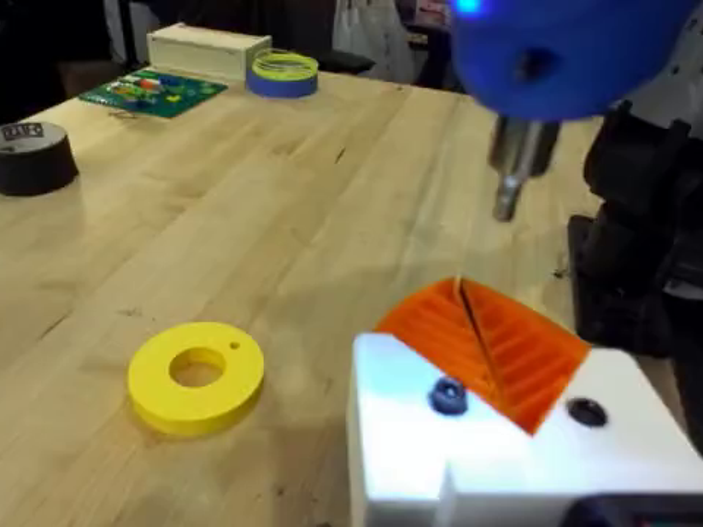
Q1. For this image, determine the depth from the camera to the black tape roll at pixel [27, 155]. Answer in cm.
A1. Approximately 52.5 cm

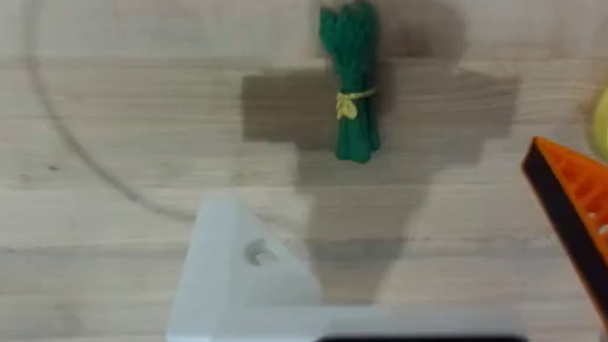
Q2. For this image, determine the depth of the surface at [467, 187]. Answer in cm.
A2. Approximately 31.0 cm

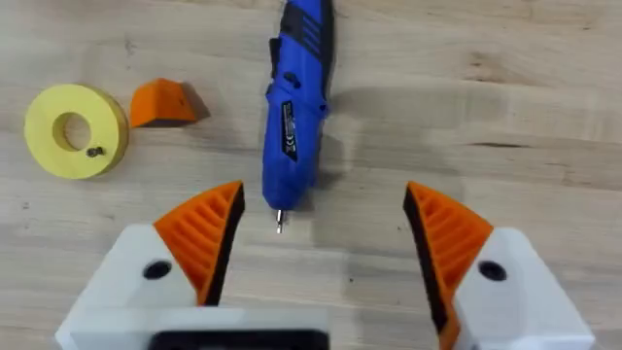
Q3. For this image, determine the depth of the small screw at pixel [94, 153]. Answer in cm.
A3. Approximately 32.5 cm

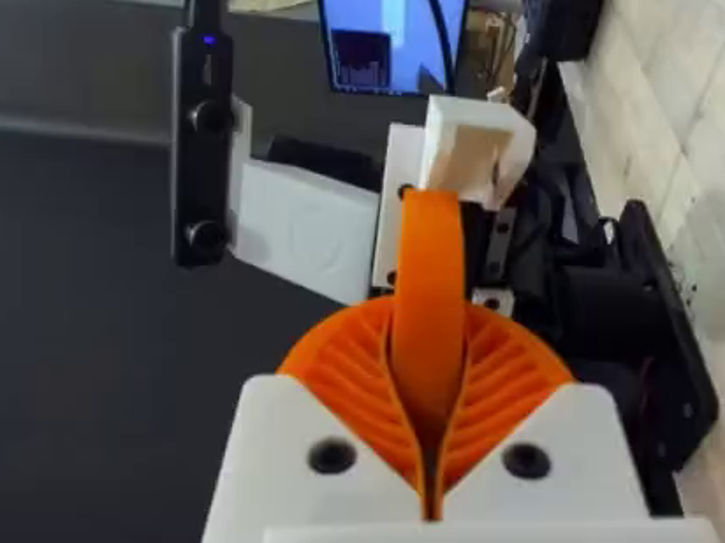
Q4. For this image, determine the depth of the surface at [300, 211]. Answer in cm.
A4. Approximately 32.6 cm

